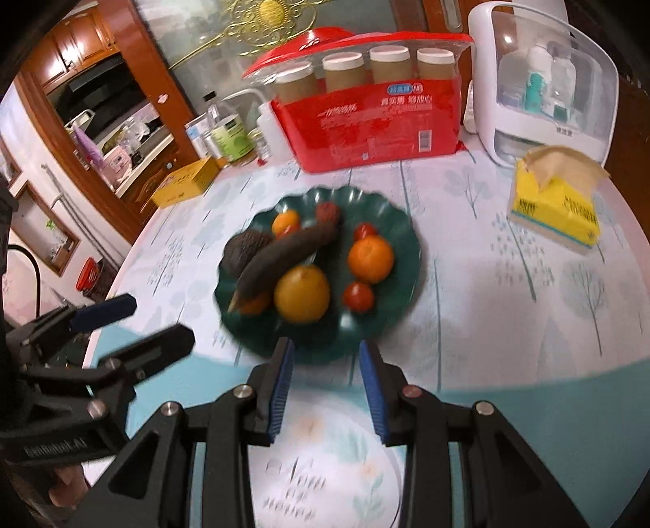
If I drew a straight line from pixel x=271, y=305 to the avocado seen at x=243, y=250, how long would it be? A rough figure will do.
7 cm

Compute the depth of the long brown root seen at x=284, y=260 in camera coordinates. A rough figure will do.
23 cm

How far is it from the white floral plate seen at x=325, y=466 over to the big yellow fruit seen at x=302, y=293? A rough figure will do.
16 cm

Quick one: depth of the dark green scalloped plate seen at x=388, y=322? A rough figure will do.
21 cm

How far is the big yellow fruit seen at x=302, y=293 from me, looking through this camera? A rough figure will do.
22 cm

